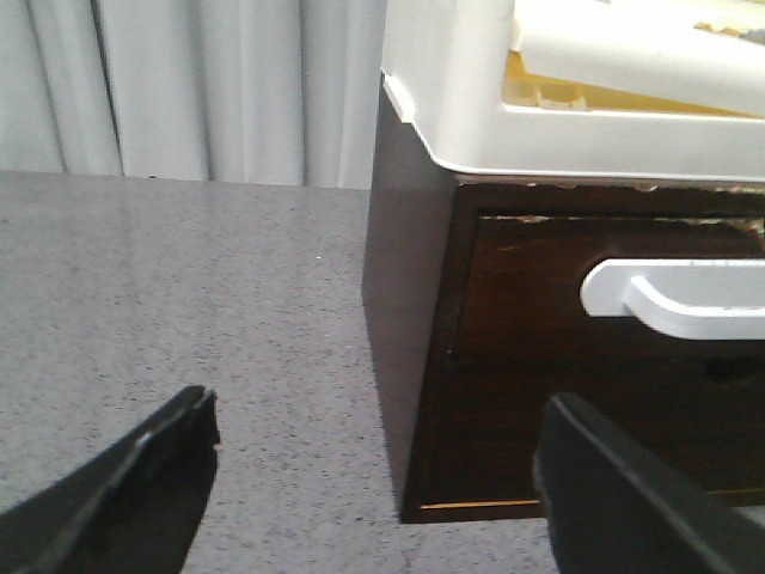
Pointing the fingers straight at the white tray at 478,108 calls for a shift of 0.041 meters right and 0.047 meters up.
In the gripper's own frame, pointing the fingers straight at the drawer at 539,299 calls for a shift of 0.075 meters right and 0.040 meters down.
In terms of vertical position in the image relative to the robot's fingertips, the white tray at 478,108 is further up.
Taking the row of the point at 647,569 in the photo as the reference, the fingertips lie above it.
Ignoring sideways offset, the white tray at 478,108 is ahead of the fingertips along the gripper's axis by 0.148 meters.
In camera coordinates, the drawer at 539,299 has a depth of 0.275 meters.
